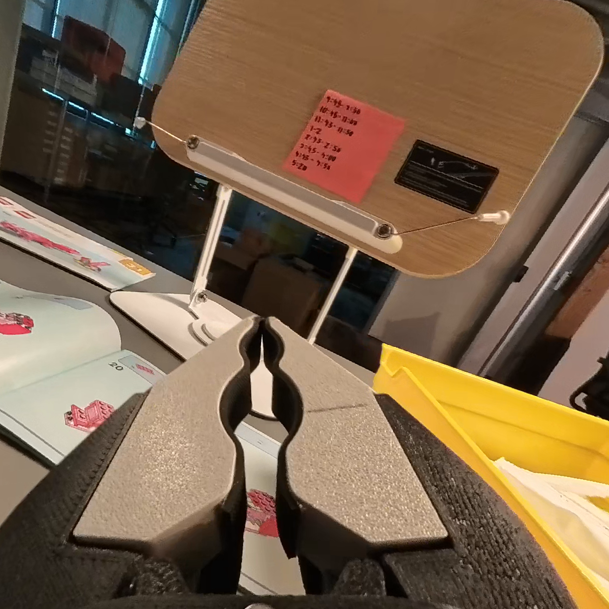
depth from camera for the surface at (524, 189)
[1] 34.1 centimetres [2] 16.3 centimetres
1
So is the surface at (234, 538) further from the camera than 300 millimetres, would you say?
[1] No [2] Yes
1
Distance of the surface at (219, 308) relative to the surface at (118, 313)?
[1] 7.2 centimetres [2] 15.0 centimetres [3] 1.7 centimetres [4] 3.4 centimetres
2
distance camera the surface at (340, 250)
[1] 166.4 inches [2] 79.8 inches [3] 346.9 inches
1
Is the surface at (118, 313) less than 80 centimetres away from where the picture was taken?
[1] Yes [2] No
1
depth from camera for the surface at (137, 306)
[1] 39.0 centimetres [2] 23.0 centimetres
1
